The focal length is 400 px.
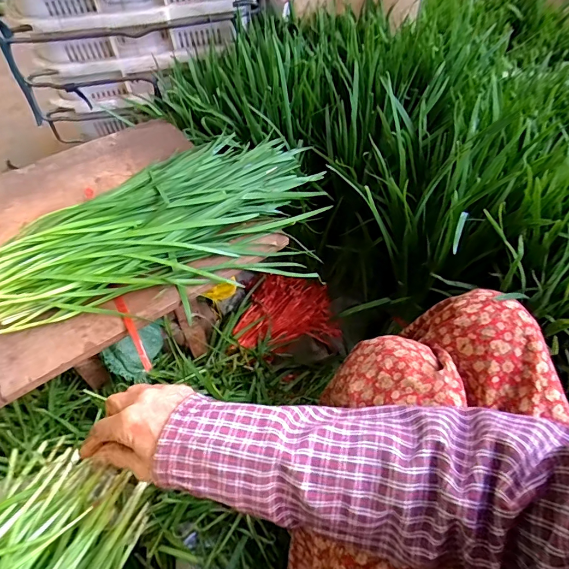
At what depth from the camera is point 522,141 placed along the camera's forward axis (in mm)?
570

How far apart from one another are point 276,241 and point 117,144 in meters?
0.382

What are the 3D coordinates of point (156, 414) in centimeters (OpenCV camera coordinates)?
(-10.3, 10.5, 32.1)

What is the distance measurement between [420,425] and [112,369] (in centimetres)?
47.8

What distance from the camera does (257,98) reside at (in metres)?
0.738

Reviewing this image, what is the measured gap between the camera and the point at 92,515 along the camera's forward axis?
338 mm

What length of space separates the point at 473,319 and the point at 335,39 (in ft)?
2.089

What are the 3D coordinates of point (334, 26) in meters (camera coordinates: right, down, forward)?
(0.098, -0.504, 0.772)

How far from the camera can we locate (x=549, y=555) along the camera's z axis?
230 millimetres

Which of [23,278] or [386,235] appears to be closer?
[23,278]

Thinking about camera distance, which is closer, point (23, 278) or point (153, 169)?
point (23, 278)

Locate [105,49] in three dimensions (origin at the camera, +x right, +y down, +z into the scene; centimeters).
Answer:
(-34.6, -45.5, 76.5)

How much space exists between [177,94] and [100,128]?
23.4 cm

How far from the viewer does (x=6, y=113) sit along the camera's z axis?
1.411 meters

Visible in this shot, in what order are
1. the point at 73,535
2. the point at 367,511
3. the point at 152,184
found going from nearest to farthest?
the point at 367,511, the point at 73,535, the point at 152,184

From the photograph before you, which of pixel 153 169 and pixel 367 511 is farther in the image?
pixel 153 169

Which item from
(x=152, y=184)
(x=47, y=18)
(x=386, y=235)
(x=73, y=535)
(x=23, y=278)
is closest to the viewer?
(x=73, y=535)

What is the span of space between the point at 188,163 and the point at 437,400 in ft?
1.466

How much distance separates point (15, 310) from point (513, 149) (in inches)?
27.05

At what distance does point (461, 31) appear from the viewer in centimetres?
69.6

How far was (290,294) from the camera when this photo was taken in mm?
876

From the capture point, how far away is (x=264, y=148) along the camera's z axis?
0.620 m

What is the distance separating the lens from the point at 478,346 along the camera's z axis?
407 millimetres
